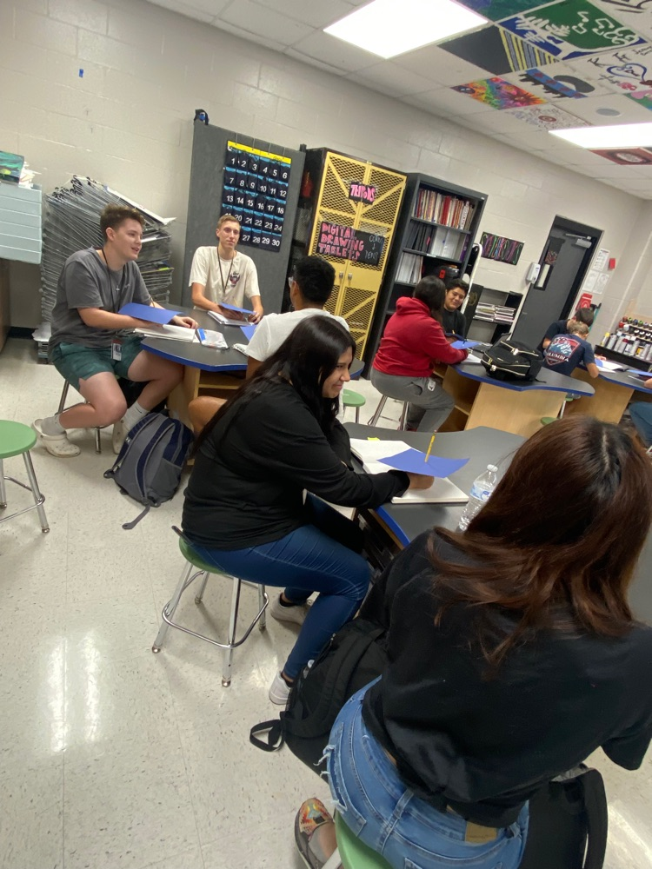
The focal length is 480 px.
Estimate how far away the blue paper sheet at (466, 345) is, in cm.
377.1
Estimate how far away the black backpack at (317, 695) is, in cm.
105.1
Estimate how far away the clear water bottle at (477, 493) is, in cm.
141.3
